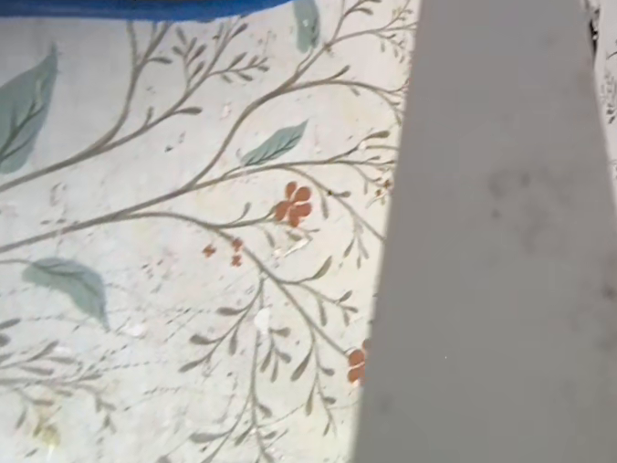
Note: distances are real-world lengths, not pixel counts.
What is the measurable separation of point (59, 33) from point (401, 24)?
13.2 cm

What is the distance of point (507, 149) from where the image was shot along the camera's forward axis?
5.9cm

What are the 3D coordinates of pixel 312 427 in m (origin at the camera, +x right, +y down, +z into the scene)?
(0.005, 0.069, 0.259)

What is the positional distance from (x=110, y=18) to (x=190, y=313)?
88mm

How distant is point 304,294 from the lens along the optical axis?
0.809 feet

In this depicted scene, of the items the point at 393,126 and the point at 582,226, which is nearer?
the point at 582,226

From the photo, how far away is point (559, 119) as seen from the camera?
61 millimetres

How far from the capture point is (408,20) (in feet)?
0.859

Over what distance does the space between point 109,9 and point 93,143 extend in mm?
36

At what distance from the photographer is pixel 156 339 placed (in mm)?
212

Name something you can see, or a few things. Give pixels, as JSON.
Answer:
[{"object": "switch", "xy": [504, 299]}, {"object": "blue cable", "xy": [88, 0]}]

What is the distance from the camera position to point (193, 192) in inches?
8.36

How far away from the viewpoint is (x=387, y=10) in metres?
0.252

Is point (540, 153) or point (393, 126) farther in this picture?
point (393, 126)

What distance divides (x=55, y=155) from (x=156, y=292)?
48mm

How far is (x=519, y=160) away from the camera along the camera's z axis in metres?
0.058

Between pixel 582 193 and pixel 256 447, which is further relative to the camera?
pixel 256 447

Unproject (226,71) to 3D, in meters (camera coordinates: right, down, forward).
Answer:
(-0.025, -0.049, 0.212)
